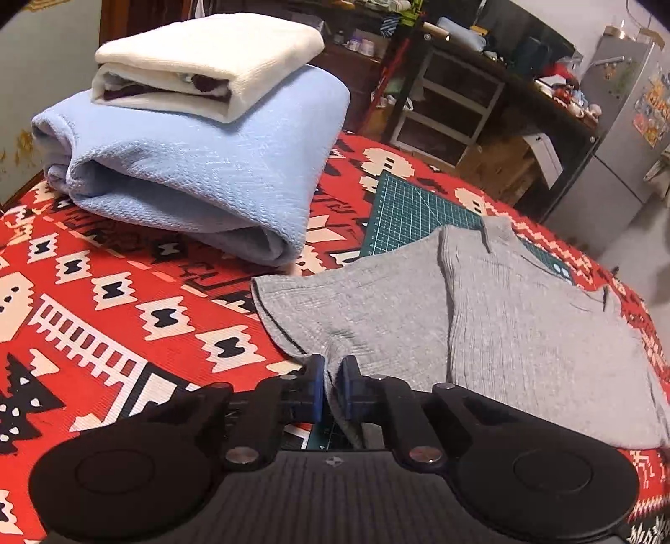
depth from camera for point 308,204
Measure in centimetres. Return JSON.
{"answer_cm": 20.1}
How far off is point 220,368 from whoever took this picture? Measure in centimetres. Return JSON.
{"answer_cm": 15.8}
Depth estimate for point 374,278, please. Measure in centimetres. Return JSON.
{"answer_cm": 22.4}
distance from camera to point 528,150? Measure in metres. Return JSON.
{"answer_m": 1.221}
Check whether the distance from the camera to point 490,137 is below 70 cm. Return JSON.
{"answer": false}
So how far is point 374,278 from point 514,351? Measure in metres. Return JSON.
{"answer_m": 0.133}
